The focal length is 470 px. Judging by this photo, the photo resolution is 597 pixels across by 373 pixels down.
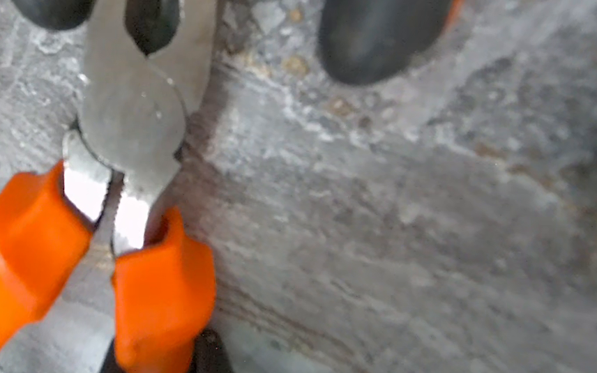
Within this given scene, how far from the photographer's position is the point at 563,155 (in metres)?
0.077

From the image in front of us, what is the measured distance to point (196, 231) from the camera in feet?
0.299

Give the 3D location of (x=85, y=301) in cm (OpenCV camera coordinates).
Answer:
(-4.8, 2.5, 10.4)

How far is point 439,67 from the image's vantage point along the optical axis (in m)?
0.073

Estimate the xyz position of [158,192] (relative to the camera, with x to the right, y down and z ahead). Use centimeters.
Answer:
(-2.4, 0.1, 7.7)

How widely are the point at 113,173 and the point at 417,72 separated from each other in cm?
5.0

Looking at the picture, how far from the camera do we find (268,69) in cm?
7.6

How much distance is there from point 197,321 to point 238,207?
0.064 feet

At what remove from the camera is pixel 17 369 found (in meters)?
0.118

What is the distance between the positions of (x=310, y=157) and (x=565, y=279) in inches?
1.54

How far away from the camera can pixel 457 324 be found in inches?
3.58

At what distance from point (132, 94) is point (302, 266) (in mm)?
42

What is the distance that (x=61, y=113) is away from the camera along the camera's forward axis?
0.084 meters

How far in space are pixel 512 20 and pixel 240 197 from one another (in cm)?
4.8

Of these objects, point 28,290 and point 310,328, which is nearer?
point 28,290

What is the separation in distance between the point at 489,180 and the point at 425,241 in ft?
0.043

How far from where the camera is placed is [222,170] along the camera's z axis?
0.085 metres

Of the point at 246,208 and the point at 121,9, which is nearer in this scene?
the point at 121,9

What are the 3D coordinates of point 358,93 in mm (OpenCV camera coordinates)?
(9, -14, 76)

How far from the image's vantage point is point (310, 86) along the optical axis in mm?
76
